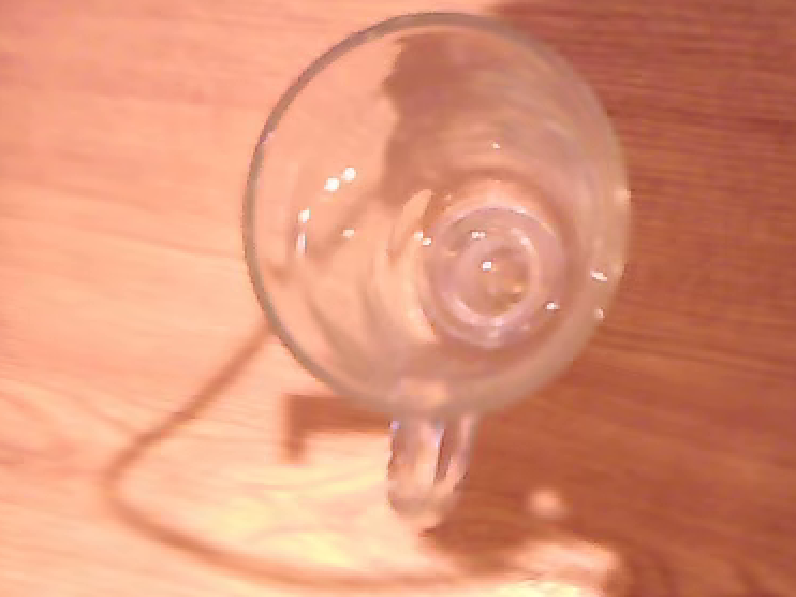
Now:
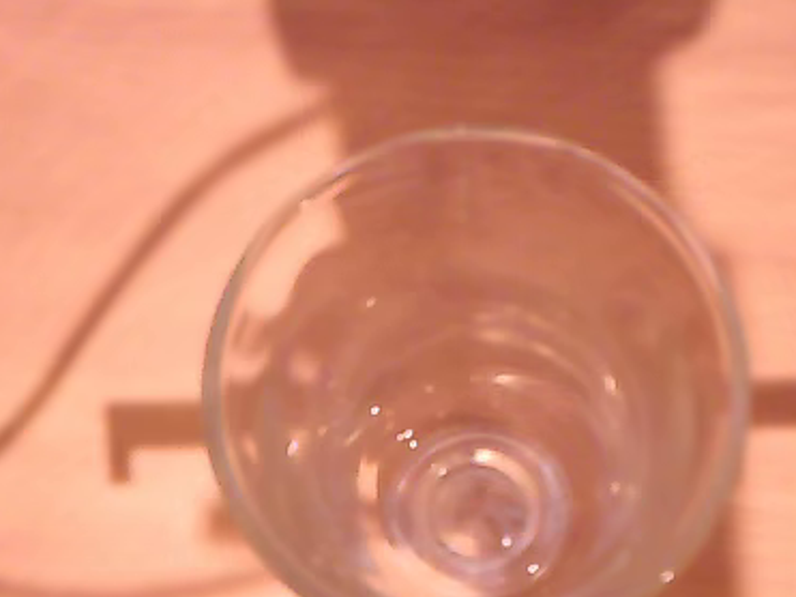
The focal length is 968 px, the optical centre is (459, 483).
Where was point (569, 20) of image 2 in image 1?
out of view
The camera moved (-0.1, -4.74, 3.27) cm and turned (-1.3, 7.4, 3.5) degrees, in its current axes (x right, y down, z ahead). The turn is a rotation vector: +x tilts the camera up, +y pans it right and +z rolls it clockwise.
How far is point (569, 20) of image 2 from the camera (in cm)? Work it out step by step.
In image 1: out of view, so can't triangulate
Depth by eye ≈ 22.1 cm
